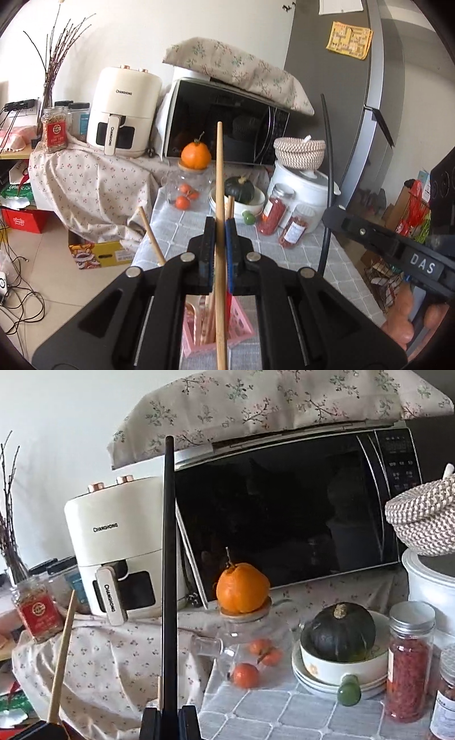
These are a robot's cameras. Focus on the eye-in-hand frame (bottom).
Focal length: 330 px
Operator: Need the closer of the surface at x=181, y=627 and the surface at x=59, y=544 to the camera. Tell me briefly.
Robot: Should be the surface at x=181, y=627.
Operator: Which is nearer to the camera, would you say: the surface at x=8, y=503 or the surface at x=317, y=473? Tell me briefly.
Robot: The surface at x=317, y=473, it seems.
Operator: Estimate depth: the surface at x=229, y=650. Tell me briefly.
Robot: Its depth is about 506 millimetres.
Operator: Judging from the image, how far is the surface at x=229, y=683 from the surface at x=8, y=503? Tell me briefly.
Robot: Roughly 826 millimetres.
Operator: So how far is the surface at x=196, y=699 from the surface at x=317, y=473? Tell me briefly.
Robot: 481 millimetres
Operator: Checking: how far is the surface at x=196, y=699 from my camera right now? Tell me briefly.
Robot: Depth: 605 millimetres.
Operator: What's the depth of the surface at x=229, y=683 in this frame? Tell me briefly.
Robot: Somewhere near 524 millimetres.
